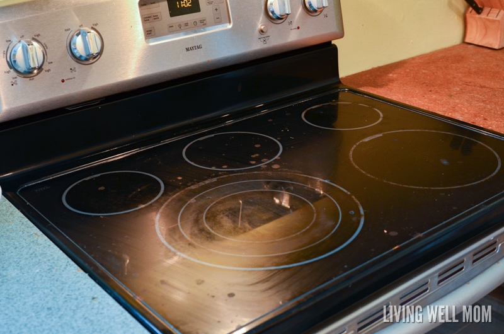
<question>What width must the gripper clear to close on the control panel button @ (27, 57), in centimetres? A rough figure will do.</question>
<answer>5</answer>
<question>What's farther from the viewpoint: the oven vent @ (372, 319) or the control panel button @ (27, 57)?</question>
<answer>control panel button</answer>
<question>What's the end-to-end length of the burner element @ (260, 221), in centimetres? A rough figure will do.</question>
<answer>28</answer>
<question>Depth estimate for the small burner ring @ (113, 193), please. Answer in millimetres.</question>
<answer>1167</answer>
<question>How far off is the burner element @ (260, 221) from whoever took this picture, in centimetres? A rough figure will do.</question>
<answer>106</answer>
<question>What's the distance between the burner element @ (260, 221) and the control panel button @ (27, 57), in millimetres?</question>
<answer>420</answer>
